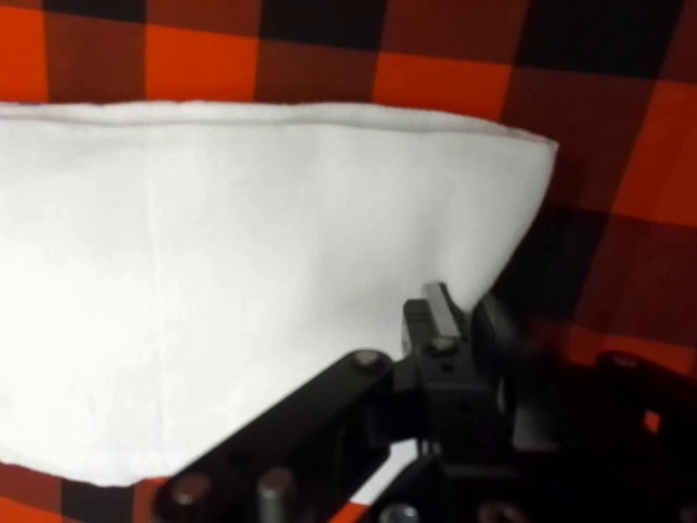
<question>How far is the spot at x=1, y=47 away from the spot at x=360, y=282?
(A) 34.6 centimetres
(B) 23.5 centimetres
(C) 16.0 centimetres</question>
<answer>C</answer>
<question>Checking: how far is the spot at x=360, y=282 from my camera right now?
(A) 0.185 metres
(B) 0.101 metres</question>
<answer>A</answer>
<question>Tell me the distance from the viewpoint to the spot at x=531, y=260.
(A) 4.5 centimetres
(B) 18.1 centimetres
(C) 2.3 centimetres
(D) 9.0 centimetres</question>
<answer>B</answer>
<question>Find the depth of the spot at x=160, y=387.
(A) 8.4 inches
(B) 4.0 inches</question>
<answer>A</answer>
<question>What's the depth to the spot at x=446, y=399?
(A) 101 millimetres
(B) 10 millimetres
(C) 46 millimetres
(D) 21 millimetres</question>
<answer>A</answer>
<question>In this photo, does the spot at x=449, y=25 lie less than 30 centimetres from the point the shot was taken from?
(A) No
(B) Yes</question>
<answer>B</answer>
